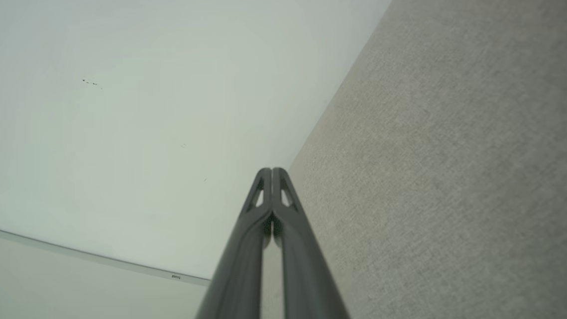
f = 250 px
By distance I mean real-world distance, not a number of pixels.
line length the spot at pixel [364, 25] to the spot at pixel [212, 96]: 38 centimetres.
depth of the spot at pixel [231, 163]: 72 centimetres.
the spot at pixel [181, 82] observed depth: 58 centimetres.
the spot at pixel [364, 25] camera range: 52 centimetres.
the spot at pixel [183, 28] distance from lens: 51 centimetres.
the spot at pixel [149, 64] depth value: 55 centimetres.
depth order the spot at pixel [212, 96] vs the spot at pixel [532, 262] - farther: The spot at pixel [212, 96].
